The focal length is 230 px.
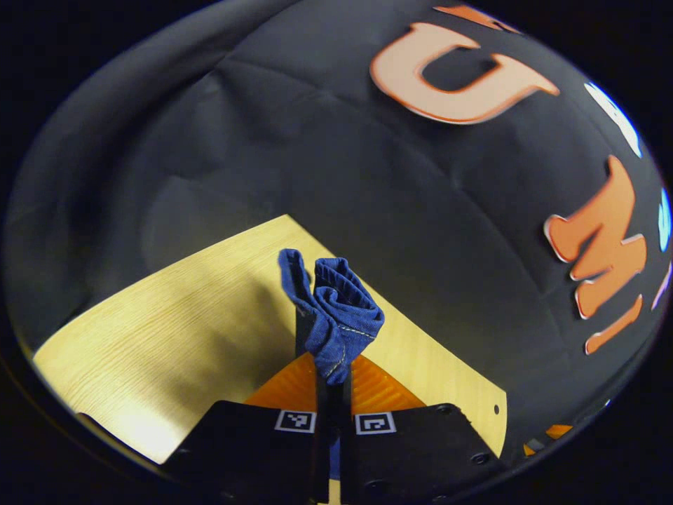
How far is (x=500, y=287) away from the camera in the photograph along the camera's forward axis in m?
0.393

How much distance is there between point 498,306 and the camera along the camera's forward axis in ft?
1.366

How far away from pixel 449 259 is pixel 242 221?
525mm

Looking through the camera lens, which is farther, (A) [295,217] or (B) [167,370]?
(A) [295,217]

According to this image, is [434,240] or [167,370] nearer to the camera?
[167,370]

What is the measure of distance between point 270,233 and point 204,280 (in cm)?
22.4

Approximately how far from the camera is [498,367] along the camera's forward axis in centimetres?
49.7

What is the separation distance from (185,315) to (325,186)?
0.384m

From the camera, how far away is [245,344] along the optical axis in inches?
10.60

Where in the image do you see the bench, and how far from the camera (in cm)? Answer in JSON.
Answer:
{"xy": [170, 337], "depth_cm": 20.8}

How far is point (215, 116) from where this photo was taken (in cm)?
36.3

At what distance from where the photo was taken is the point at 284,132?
404 millimetres

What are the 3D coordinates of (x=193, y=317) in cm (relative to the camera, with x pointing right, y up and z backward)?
(-19.7, -10.0, -25.1)

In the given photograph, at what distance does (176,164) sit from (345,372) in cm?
62.3

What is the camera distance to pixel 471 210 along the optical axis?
1.160 feet

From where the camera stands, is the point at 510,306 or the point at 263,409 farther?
the point at 510,306

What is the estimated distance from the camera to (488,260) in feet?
1.255

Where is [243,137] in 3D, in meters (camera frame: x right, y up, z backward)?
(-0.209, 0.296, -0.415)
